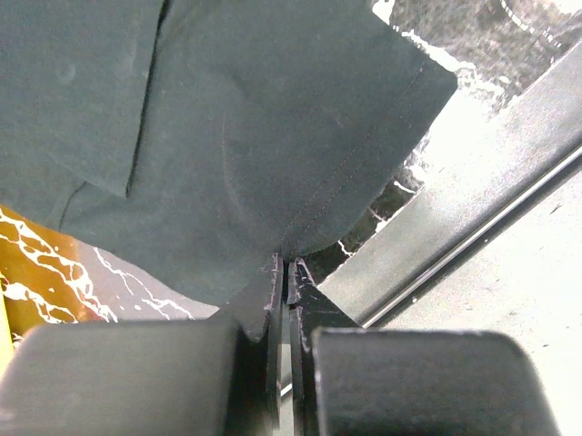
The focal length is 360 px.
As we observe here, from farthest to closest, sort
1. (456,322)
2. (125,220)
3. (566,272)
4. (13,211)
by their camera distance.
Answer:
(13,211), (125,220), (456,322), (566,272)

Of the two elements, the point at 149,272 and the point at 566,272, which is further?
the point at 149,272

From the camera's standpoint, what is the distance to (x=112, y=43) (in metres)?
0.224

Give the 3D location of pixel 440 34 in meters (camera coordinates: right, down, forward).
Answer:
(0.074, -0.093, 0.174)

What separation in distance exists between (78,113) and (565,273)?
0.311 metres

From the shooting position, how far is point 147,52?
21.8cm

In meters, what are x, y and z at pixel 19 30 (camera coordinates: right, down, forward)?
(-0.187, -0.131, 0.240)

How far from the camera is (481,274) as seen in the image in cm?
19.3

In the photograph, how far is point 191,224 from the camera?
0.238 metres

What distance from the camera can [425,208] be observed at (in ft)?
0.638

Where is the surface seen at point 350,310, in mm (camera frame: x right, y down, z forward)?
(36, 56, 221)

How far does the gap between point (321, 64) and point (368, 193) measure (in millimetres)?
76

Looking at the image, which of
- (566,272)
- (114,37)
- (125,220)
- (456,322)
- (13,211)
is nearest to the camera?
(566,272)

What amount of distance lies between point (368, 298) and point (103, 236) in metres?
0.194

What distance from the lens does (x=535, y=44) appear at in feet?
0.539

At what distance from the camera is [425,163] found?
189mm

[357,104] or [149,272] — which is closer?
[357,104]

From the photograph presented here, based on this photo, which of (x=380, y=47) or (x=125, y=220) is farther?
(x=125, y=220)

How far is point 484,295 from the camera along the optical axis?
19.4 cm

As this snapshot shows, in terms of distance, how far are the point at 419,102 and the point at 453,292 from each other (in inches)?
4.20

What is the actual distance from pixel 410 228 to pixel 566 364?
10.9 centimetres

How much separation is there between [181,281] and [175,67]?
0.141 m

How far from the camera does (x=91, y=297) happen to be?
0.926ft
